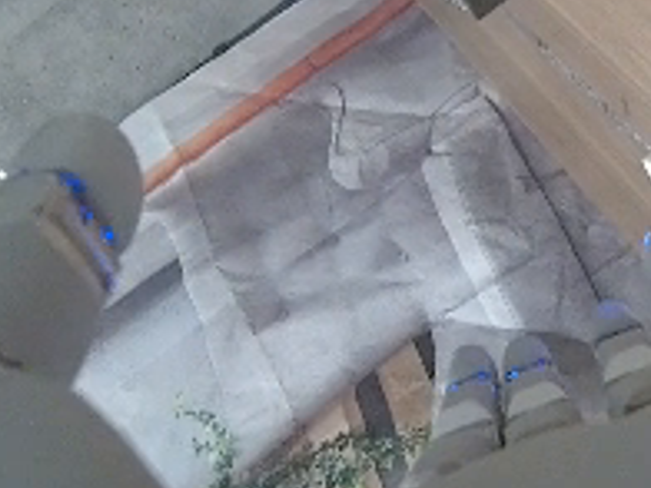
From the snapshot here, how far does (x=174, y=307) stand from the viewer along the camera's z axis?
99.2 cm

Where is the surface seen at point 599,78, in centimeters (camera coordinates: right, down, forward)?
(18.2, -10.1, 46.4)

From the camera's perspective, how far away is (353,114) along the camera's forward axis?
0.984 meters

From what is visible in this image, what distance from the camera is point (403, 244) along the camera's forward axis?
2.830ft

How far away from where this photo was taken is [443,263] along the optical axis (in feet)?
2.722

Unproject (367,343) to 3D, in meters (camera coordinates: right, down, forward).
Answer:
(0.056, 0.103, 0.851)

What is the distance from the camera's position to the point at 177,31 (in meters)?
1.174

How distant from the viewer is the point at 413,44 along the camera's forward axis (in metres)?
1.000

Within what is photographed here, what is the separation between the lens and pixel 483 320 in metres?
0.791

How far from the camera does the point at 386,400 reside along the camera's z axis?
79.2cm

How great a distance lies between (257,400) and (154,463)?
13.7 cm

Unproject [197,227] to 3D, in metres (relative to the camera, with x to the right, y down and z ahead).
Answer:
(-0.145, -0.019, 1.026)

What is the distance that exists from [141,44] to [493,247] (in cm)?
62.5

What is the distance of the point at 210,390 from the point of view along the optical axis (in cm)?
92.9
